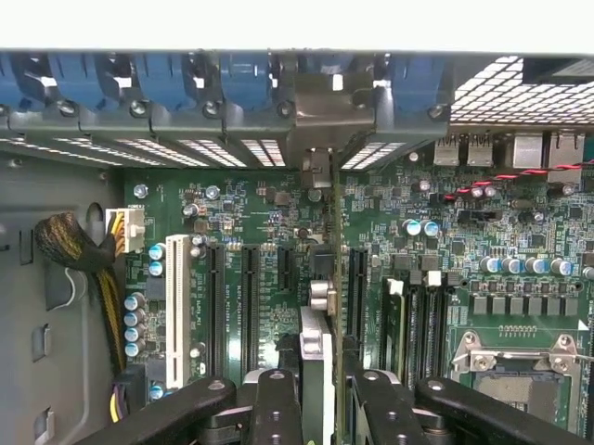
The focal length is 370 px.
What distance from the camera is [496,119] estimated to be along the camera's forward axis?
16.4 cm

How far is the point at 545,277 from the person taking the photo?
21.2 cm

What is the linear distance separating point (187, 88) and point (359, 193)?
13.6 centimetres

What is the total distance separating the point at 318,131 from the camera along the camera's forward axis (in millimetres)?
106

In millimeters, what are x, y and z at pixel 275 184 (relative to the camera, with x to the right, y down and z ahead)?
(-12, -25, 211)

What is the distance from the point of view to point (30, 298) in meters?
0.151

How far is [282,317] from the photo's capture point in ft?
0.704

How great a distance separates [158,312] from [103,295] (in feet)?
0.105

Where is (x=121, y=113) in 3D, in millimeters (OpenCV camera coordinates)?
(-49, -32, 101)

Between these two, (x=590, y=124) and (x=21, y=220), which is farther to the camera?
(x=590, y=124)

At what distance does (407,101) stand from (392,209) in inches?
4.87

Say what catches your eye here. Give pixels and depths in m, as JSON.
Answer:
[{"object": "processor socket", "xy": [515, 362], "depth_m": 0.212}, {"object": "gpu", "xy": [317, 348], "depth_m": 0.134}, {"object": "green motherboard", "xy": [520, 233], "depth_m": 0.211}]

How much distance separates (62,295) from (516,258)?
9.48 inches

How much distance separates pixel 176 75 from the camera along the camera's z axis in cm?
8.8

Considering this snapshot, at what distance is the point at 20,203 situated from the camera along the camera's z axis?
0.472 ft

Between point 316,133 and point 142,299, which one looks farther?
point 142,299

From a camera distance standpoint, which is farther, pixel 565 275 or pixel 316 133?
pixel 565 275

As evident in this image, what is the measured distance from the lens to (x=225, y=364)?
0.709 feet
